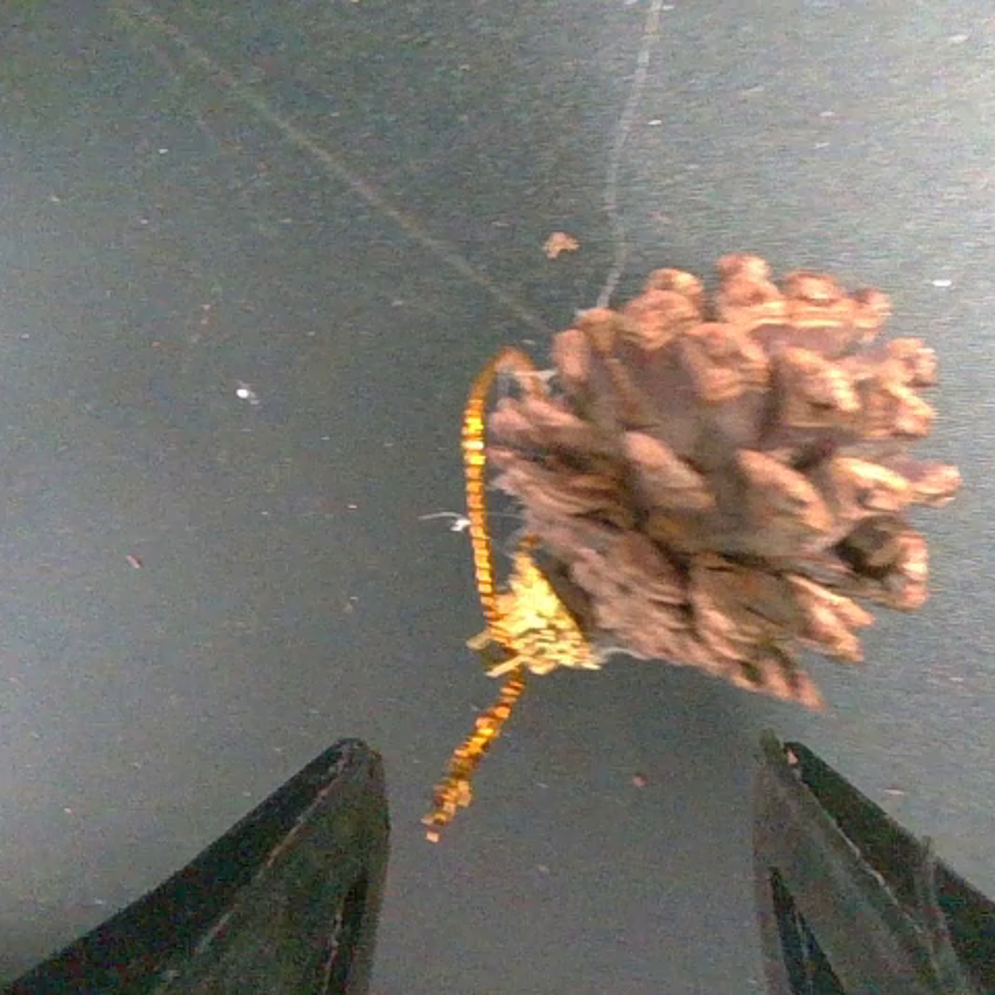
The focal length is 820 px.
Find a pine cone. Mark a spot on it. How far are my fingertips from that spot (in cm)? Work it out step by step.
Where the fingertips would meet: pixel (575, 785), depth ~ 9.6 cm
Pine cone: pixel (716, 477), depth ~ 6.7 cm
Forward = object depth - fingertip depth = 6.7 - 9.6 = -2.9 cm
Right of the fingertips ~ 1.1 cm
Down from the fingertips ~ -3.5 cm
Distance = sqrt(forward**2 + right**2 + down**2) = sqrt((-2.9)**2 + 1.1**2 + (-3.5)**2) = 4.7 cm
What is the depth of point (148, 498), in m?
0.129
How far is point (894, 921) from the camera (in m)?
0.059
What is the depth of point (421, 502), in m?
0.117
